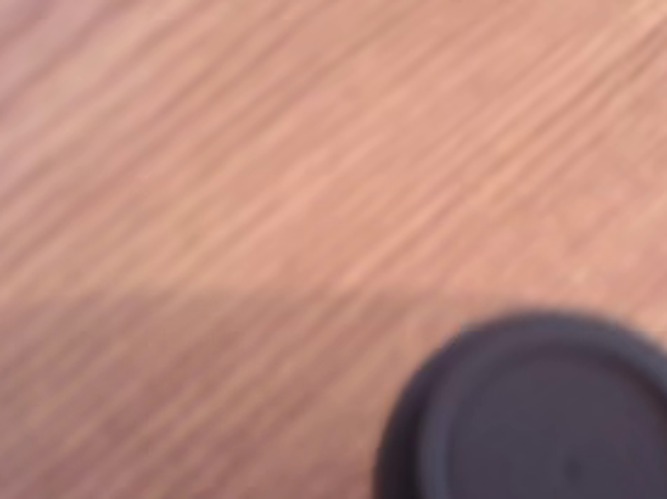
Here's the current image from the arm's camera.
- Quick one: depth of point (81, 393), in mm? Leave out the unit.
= 160
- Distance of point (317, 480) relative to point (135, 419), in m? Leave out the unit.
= 0.027
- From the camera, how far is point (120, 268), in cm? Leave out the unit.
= 16.7
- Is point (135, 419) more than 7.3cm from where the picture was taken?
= Yes.
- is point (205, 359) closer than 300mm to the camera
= Yes.
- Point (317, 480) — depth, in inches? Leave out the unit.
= 6.1
